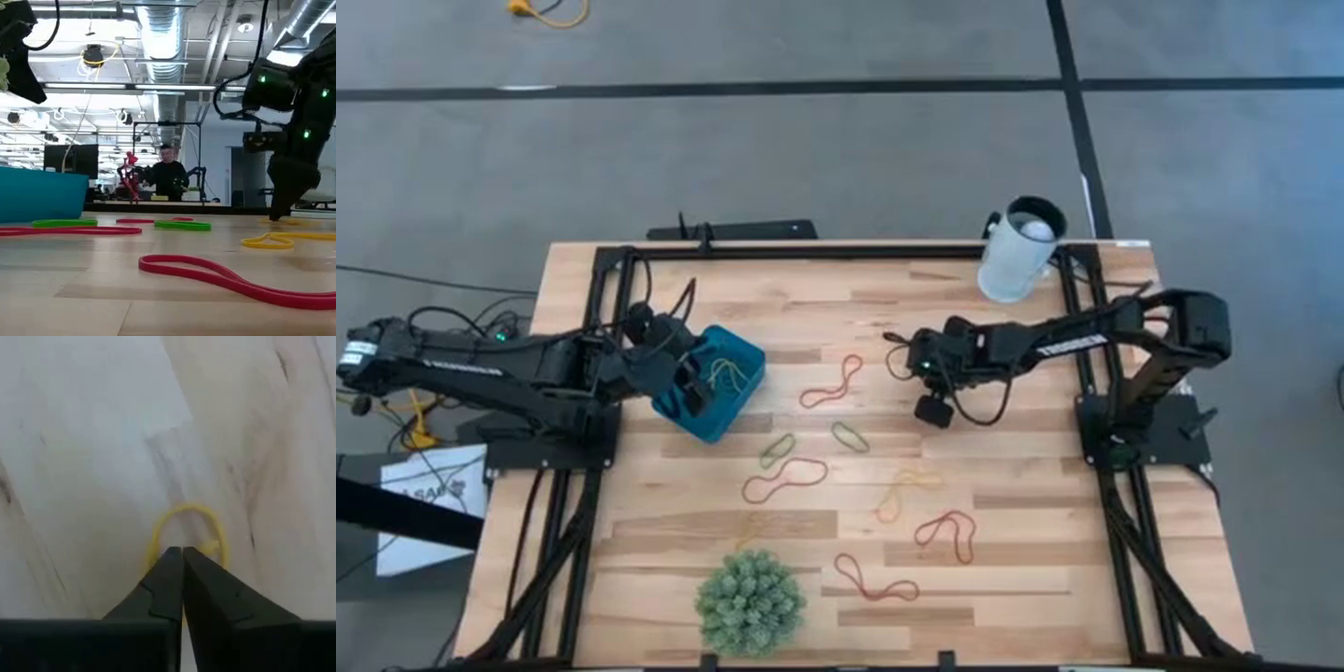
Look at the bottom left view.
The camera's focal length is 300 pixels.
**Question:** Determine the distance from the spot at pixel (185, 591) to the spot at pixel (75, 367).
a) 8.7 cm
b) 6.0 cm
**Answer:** a

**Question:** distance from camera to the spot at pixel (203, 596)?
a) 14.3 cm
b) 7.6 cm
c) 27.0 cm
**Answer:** b

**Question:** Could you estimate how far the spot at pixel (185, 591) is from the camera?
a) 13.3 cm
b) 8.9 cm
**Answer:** b

